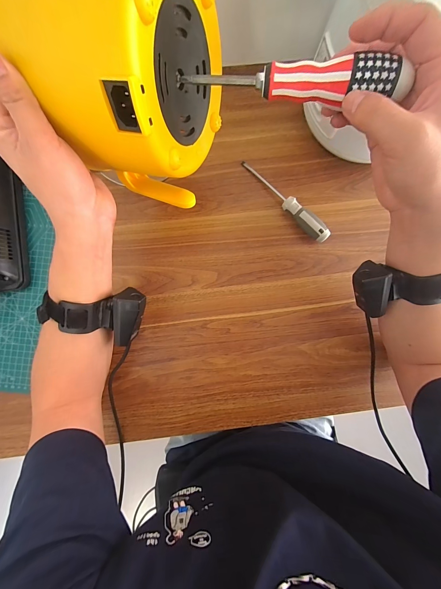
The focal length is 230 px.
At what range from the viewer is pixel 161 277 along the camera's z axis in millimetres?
382

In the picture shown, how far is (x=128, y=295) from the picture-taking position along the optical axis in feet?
0.90

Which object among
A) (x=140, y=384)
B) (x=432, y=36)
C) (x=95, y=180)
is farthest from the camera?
(x=140, y=384)

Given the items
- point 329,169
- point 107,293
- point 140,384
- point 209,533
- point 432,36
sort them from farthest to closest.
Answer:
1. point 329,169
2. point 140,384
3. point 107,293
4. point 209,533
5. point 432,36

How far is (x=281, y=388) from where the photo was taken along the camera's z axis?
0.37 meters

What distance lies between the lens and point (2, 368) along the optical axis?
1.212 feet

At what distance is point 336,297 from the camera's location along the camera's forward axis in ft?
1.27

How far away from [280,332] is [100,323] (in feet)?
0.86

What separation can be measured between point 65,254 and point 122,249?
15.8 centimetres

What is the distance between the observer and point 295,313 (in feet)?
1.26

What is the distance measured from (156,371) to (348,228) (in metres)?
0.40

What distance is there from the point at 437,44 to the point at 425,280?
187 millimetres

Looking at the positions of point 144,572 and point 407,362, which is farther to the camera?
point 407,362

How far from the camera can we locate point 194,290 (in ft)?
1.25

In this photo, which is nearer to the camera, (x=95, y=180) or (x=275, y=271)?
(x=95, y=180)

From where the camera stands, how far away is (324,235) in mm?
367

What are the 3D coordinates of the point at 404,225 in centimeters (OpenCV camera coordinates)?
(17.9, -6.7, 22.9)

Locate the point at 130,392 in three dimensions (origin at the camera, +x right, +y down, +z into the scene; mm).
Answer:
(-143, 155, 373)

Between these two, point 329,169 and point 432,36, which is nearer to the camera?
point 432,36

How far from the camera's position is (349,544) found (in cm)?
17.3

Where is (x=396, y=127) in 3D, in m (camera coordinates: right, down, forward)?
(0.125, -0.119, 0.167)

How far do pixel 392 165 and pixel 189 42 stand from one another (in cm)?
20.0

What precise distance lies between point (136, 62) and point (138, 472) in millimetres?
785
